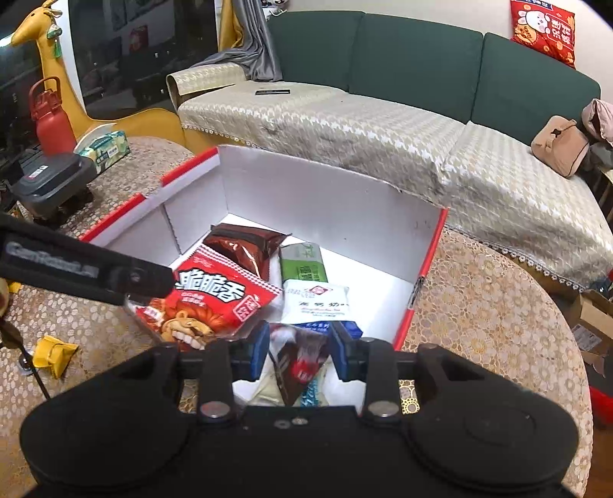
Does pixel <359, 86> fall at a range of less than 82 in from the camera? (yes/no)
Yes.
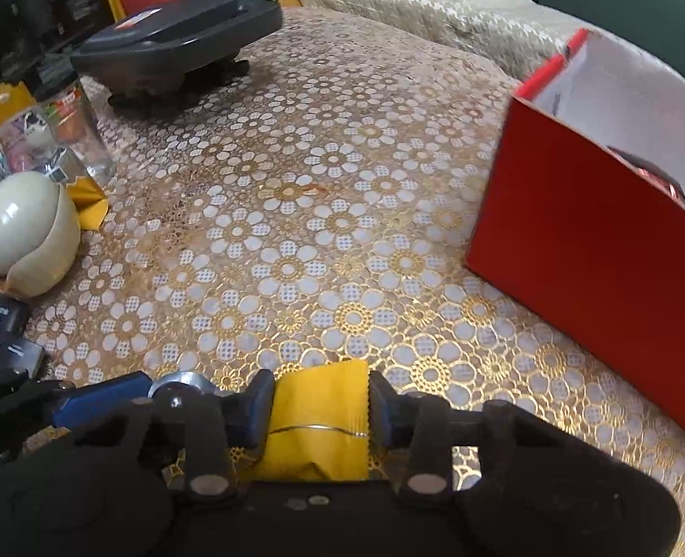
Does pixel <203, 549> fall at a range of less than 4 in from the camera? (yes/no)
Yes.
